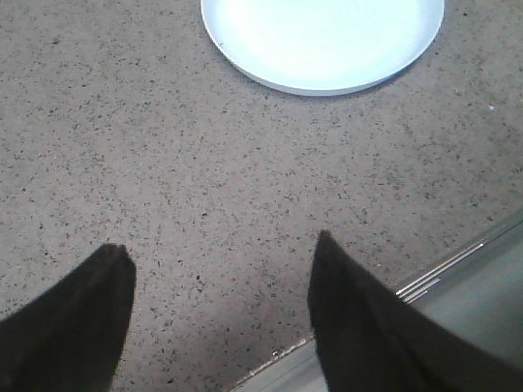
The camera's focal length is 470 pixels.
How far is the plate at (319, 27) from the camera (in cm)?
34.5
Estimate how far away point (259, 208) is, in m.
0.31
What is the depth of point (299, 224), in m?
0.30
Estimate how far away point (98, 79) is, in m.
0.37
